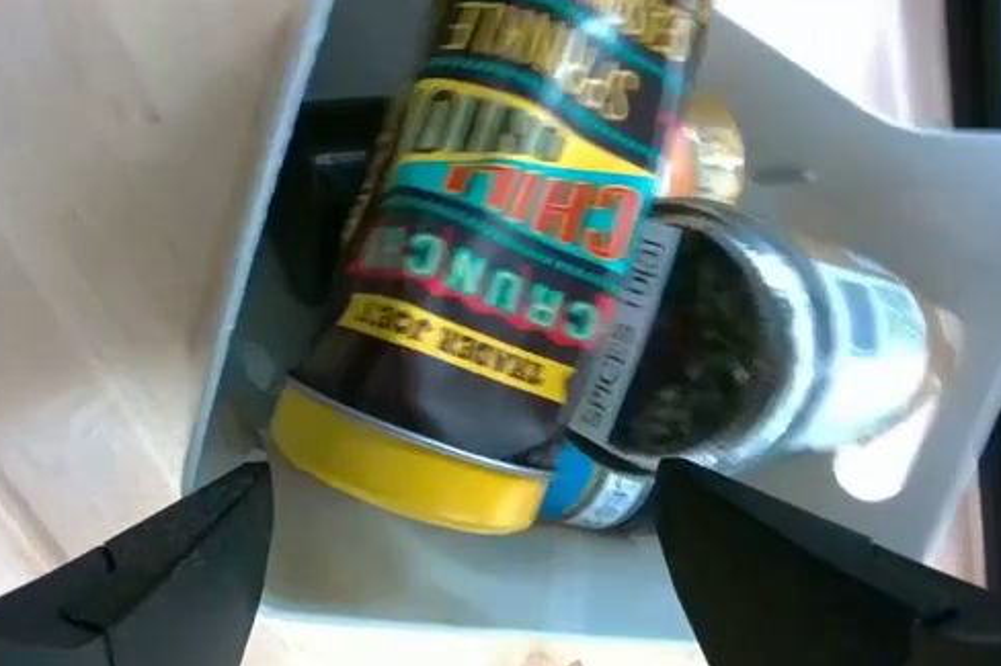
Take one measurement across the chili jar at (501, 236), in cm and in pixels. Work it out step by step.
Actual size ≈ 4.7 cm
Endpoints: (363, 185), (617, 279)
Apparent size = sqrt((617 - 363)^2 + (279 - 185)^2) = 271 px
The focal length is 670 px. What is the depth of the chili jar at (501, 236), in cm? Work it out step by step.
Depth = focal length * actual size / apparent size = 670 * 4.7 / 271 = 11.6 cm
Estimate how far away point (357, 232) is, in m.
0.118
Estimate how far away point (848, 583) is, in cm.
6.5
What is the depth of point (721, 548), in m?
0.086
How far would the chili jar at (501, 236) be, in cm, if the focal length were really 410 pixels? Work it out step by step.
Depth = focal length * actual size / apparent size = 410 * 4.7 / 271 = 7.1 cm
